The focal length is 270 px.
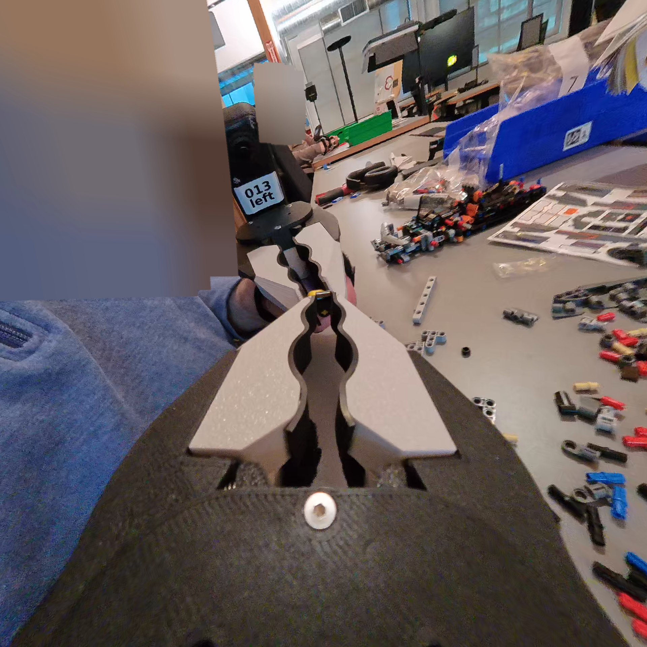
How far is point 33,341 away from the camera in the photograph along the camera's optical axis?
0.162 meters

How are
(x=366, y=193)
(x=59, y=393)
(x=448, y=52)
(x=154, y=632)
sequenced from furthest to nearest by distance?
(x=448, y=52) → (x=366, y=193) → (x=59, y=393) → (x=154, y=632)

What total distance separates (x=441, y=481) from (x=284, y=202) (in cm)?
26.3

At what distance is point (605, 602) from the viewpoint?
0.387ft

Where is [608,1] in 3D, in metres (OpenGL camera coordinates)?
(3.557, 4.019, -3.385)

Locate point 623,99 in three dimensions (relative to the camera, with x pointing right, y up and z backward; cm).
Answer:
(49.7, 37.2, -45.0)

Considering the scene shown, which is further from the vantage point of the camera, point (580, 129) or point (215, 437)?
point (580, 129)

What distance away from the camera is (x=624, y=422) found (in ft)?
0.542

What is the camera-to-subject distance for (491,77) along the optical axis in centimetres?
498.9

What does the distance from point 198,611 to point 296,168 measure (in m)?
1.396

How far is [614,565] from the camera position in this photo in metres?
0.125

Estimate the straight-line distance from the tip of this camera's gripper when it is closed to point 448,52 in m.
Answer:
7.216

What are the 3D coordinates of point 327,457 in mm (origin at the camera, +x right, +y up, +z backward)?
(3, -105, -213)

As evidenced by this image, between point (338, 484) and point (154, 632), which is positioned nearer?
point (154, 632)

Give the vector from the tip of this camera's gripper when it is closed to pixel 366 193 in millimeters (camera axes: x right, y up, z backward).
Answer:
(129, 377, -667)

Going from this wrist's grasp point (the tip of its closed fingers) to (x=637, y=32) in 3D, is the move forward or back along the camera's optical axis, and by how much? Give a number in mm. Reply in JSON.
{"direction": "forward", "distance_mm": 143}

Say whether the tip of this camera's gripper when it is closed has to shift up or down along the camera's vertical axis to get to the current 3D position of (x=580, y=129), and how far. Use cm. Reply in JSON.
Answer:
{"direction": "up", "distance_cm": 32.3}

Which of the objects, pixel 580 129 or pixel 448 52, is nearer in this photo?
pixel 580 129

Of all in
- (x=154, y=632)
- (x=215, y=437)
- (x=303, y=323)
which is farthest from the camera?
(x=303, y=323)

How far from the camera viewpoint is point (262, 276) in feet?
0.610

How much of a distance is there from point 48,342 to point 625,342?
0.392m

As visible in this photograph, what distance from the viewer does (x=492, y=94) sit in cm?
354.8

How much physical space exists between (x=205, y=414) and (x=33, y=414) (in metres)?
0.157

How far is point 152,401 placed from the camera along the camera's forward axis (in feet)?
0.697

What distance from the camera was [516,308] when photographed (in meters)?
0.258

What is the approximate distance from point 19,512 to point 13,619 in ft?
0.145

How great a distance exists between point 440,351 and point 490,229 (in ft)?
0.838
